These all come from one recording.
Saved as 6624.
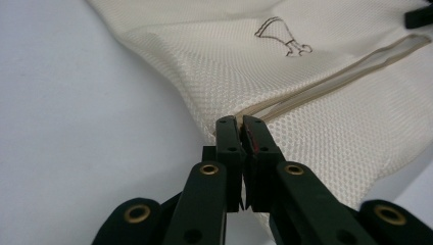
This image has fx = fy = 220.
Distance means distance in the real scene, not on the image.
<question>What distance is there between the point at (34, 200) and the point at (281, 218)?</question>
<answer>about 0.167 meters</answer>
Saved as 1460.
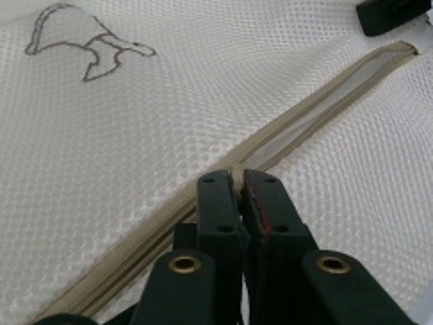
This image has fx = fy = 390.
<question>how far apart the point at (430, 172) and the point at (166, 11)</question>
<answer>about 0.195 meters</answer>
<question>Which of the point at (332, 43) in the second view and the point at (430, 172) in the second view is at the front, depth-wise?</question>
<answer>the point at (430, 172) in the second view</answer>
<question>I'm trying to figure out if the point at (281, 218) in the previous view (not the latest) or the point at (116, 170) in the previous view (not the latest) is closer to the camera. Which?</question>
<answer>the point at (281, 218) in the previous view (not the latest)</answer>
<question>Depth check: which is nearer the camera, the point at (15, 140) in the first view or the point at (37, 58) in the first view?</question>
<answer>the point at (15, 140) in the first view</answer>
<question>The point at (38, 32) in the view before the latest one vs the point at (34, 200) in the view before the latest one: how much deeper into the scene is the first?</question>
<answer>about 0.113 meters</answer>
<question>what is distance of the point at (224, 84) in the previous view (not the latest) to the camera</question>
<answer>about 0.182 meters</answer>
